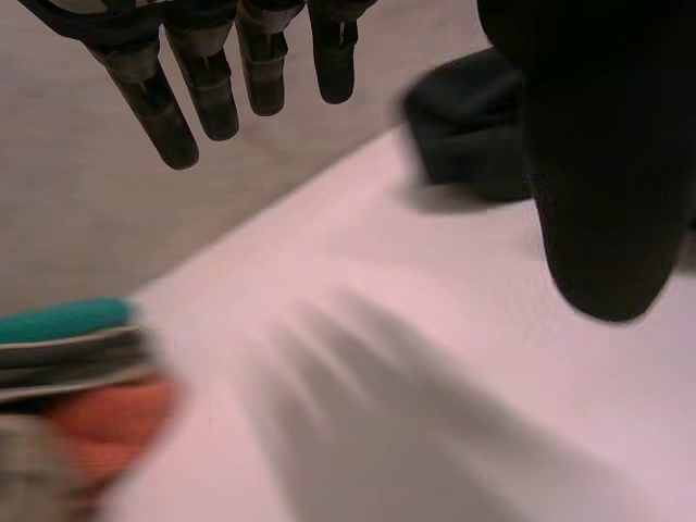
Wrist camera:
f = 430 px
The camera sees the point at <143, 372> at a depth of 252 mm.
The camera sees the point at <203, 405> at a depth of 271 mm.
The camera sees the point at <364, 327> at a depth of 260 mm.
Seen from the camera, the point at <449, 76> lies further off than the point at <181, 429> by about 66 mm.
In camera coordinates, the point at <228, 290> has a depth of 422 mm.
Along the camera's viewing axis, the point at <447, 172> is 329 mm out.
The distance of the point at <364, 327> from the point at <203, 405> is about 115 mm.
